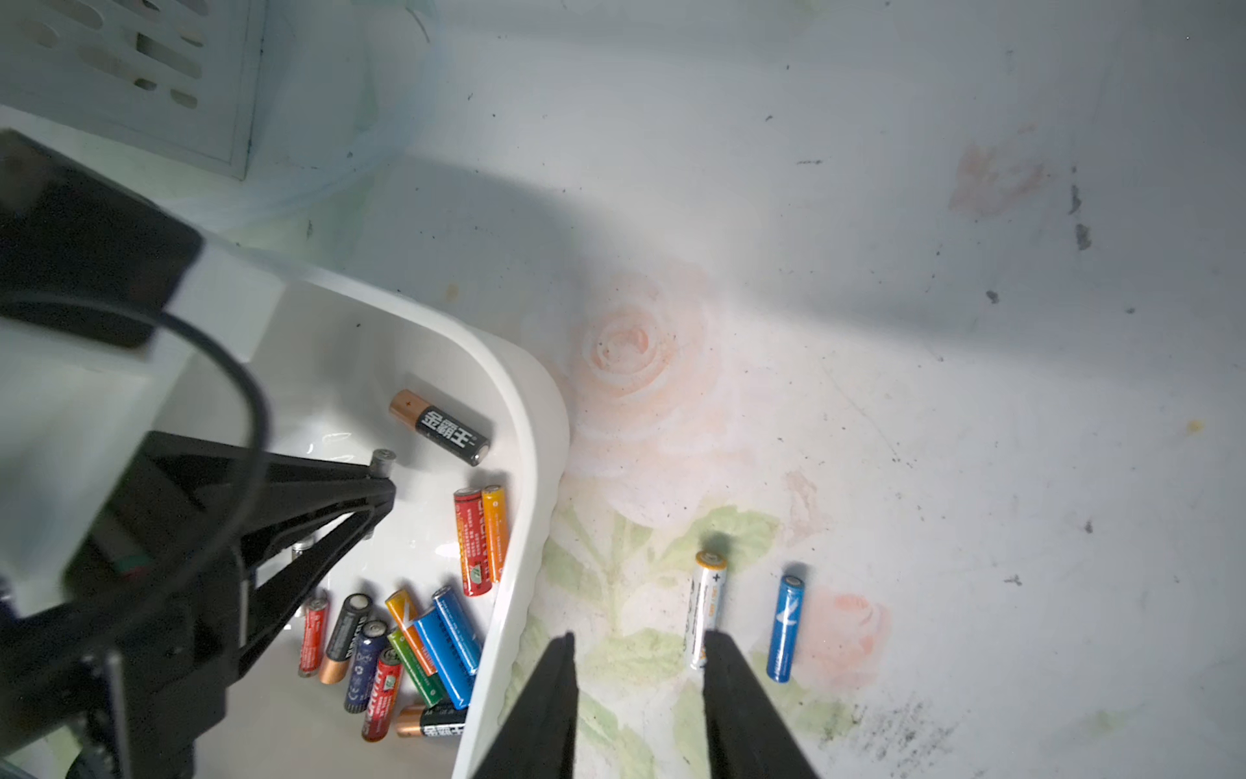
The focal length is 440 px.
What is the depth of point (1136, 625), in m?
0.171
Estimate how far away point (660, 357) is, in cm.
19.7
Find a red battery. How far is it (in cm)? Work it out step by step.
Pixel: (469, 509)
Edges: (467, 488), (478, 595)
Apparent span = √((478 - 467)² + (595 - 488)²) = 108 px
Actual span ≈ 5.1 cm
Depth = focal length · actual span / apparent span = 440 · 5.1 / 108 = 20.8 cm
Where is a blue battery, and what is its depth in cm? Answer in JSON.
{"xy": [430, 628], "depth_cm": 22.6}
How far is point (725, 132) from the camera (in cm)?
18.0
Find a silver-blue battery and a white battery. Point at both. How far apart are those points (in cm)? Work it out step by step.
Silver-blue battery: at (789, 585), depth ≈ 18.9 cm
White battery: at (711, 566), depth ≈ 19.1 cm
Offset in the image plane ≈ 3.4 cm
Depth offset = 19.1 - 18.9 = 0.2 cm
Distance = √(offset in the image plane² + depth offset²) = √(3.4² + 0.2²) = 3.4 cm
